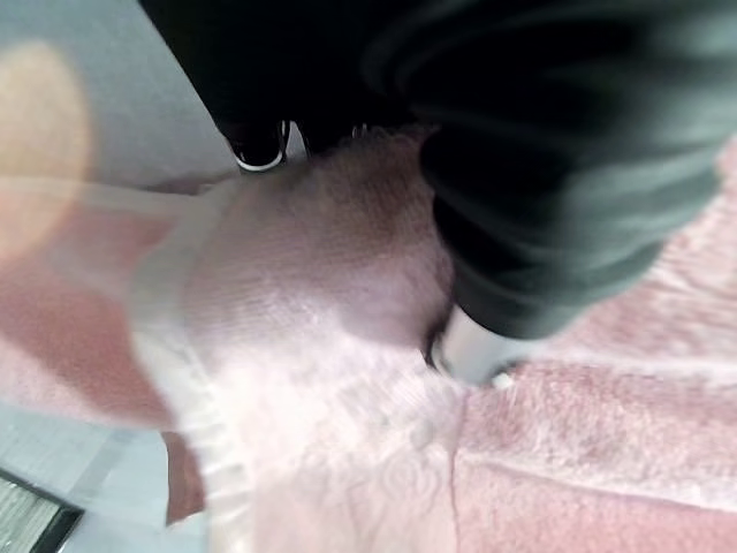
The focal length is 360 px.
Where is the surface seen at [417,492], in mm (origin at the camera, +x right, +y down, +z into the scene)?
(20, 98, 182)

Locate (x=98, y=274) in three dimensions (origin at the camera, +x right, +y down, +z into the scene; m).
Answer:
(-0.153, -0.013, 0.198)

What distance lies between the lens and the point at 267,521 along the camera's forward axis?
19.7 cm

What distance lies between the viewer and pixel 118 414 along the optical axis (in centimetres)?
19.7

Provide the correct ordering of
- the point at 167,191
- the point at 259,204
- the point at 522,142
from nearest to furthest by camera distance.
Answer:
1. the point at 522,142
2. the point at 259,204
3. the point at 167,191

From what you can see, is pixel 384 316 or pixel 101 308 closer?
pixel 384 316

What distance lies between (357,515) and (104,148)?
234mm

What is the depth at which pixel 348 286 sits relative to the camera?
0.463 ft

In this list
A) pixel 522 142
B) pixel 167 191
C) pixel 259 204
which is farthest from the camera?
pixel 167 191

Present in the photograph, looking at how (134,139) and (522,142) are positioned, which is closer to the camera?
(522,142)

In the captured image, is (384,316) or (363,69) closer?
(363,69)

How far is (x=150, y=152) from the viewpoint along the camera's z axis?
18.2 centimetres

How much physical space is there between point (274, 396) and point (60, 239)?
0.155 metres

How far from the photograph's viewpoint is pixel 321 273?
14.0 centimetres

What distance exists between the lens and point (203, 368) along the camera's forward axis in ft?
0.550

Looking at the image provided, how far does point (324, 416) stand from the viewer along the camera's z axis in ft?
0.577

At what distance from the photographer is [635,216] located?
69mm

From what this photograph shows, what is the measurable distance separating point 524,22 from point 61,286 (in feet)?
0.812

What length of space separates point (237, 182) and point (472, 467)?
0.169 m

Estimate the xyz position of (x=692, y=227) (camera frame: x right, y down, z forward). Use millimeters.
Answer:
(97, -22, 110)

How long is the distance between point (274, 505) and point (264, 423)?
0.054 metres

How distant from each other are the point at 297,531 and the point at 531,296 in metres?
0.186

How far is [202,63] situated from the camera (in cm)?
9.4
